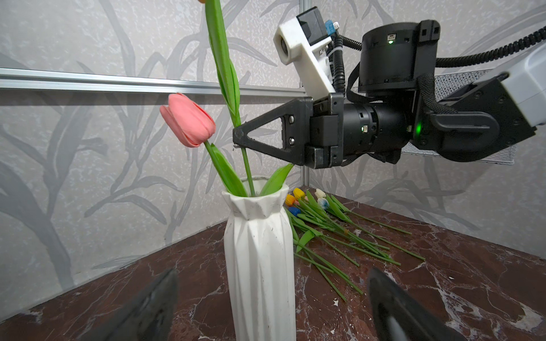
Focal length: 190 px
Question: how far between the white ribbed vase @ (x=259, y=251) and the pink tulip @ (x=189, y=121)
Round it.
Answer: approx. 0.13 metres

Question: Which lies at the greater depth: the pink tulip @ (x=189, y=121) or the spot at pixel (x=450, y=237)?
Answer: the spot at pixel (x=450, y=237)

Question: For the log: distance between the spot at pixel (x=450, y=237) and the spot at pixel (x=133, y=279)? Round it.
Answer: approx. 0.77 metres

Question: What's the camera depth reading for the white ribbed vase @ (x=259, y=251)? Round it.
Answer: approx. 0.19 metres

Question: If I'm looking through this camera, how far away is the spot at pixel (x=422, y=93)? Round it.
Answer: approx. 0.20 metres

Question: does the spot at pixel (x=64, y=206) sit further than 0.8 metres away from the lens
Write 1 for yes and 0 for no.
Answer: 0

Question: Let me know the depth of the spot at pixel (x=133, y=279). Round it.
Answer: approx. 0.41 metres

